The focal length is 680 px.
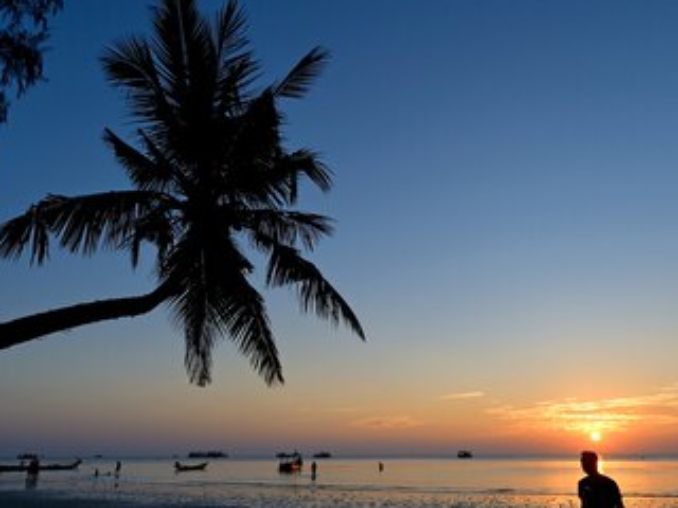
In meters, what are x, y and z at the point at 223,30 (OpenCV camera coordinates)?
(-1.95, -3.79, 12.28)

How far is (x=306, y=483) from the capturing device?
71631 millimetres

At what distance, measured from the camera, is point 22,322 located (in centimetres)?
550

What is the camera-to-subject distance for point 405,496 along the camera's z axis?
51697mm

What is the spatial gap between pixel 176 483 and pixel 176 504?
110ft

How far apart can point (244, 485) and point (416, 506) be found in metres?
32.1

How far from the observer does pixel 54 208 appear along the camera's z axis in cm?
1024

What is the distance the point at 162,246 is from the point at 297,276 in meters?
2.25

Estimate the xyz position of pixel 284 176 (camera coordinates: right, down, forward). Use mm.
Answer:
(-891, -1273, 11735)

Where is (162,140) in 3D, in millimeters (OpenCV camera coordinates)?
(-2881, -1821, 11589)

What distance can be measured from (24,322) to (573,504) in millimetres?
42559

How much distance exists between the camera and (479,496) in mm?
51050

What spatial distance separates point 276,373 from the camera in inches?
446

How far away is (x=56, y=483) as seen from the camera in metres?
75.1

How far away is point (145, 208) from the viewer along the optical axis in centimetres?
1069

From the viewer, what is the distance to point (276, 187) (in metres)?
11.7
